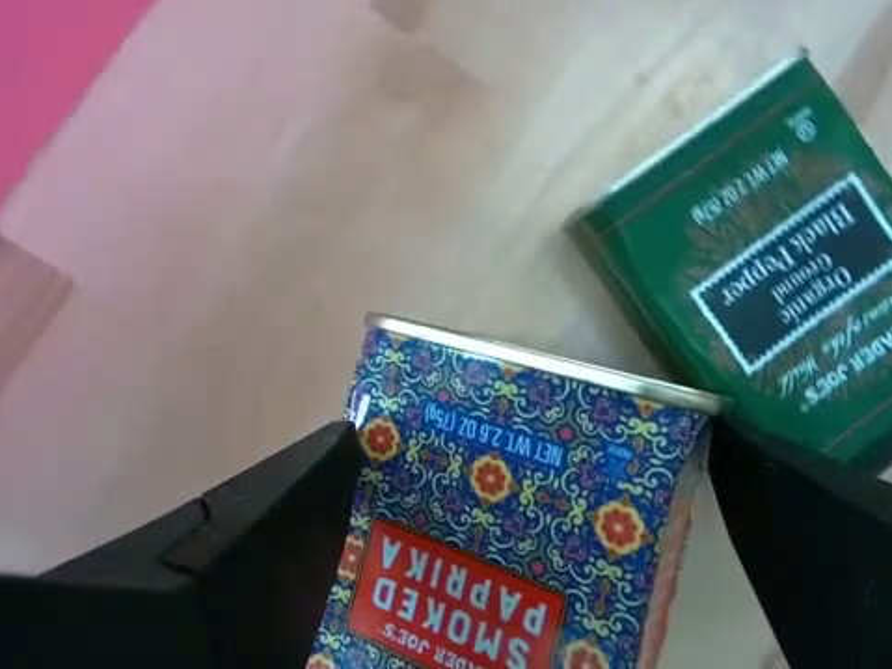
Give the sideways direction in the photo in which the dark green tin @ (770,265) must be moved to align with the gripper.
Left
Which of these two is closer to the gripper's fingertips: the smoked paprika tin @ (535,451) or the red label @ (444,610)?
The smoked paprika tin
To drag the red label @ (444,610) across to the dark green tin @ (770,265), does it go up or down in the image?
Up
